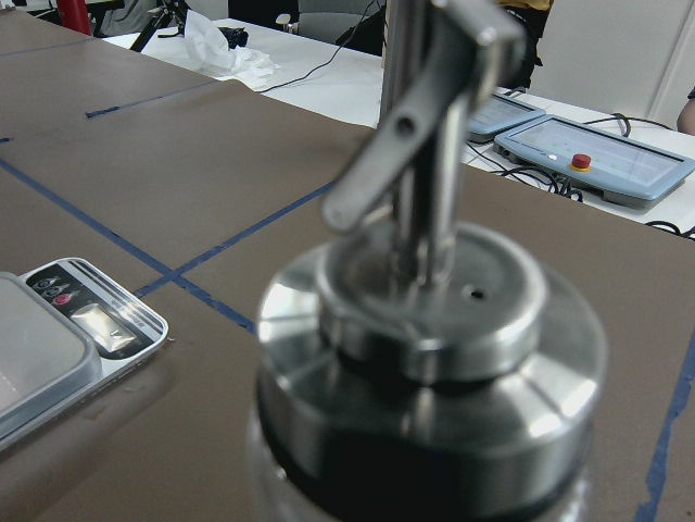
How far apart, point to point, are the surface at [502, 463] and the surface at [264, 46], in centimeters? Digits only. 154.8
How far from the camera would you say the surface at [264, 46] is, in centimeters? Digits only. 148.8
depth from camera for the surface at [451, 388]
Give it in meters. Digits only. 0.134
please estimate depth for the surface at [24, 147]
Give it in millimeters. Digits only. 648
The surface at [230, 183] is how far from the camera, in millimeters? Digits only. 599
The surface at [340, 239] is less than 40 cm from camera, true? yes
